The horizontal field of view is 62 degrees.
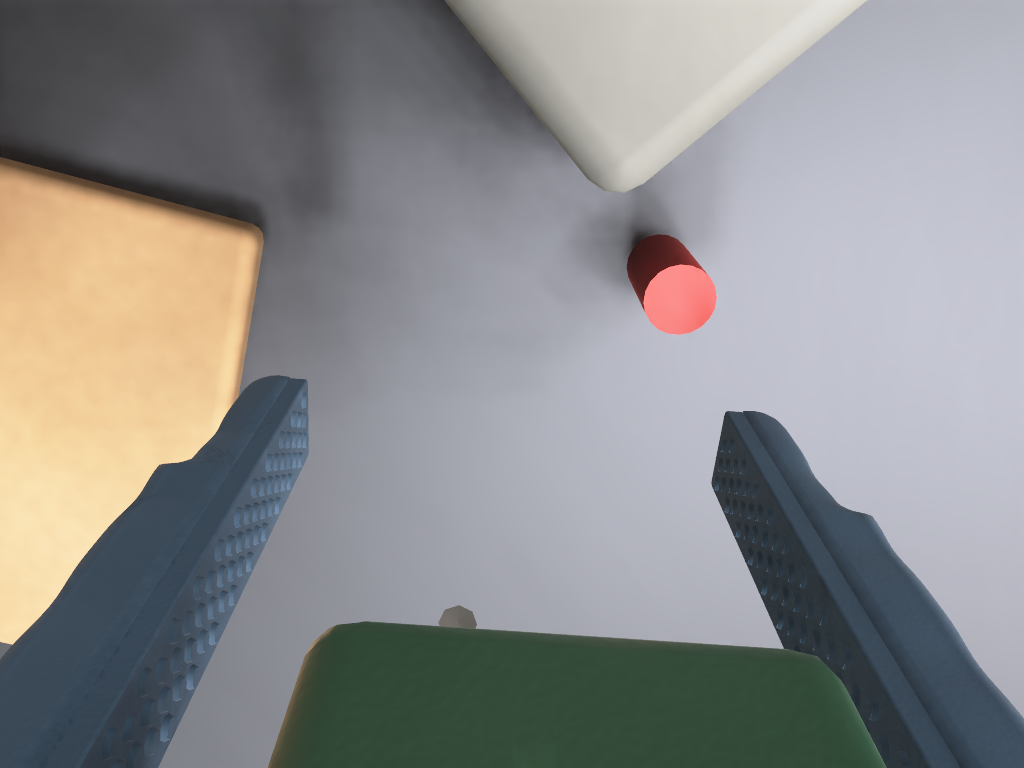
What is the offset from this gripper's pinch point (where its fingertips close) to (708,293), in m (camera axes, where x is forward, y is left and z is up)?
(0.018, -0.043, 0.029)

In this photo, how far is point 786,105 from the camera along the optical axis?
0.200 m

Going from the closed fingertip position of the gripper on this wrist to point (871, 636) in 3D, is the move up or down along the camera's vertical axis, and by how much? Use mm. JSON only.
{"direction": "down", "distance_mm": 21}

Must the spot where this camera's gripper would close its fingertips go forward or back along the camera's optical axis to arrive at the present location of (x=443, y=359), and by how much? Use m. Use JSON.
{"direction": "forward", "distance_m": 0.056}

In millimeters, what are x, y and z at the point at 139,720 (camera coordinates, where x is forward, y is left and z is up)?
(89, 39, -35)

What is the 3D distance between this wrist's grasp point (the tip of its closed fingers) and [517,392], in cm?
6.0

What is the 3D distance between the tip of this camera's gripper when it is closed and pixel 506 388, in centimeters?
5.9

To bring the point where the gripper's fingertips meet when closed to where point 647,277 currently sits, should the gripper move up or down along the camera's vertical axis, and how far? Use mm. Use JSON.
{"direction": "up", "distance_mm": 33}

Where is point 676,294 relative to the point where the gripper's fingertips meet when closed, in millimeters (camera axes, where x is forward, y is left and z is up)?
(18, -36, 29)

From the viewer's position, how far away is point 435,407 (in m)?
0.229

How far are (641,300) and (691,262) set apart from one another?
0.045 ft

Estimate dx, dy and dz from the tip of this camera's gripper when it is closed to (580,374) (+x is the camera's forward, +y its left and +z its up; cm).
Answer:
(5.7, -1.8, 1.2)

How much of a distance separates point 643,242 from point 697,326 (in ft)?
0.103

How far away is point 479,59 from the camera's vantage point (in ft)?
0.642

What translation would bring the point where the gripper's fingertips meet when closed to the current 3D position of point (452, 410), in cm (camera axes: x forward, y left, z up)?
(6.1, 1.7, 0.2)

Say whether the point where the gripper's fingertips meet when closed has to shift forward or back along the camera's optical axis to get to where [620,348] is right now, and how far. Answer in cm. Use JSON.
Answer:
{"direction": "forward", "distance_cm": 5.4}

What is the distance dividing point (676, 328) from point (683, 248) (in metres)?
0.024

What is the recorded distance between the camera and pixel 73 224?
198 mm

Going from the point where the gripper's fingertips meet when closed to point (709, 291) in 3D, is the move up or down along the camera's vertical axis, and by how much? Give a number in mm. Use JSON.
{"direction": "up", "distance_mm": 30}

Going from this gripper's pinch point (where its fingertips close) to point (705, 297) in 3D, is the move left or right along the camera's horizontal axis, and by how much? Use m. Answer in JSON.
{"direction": "right", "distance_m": 0.042}
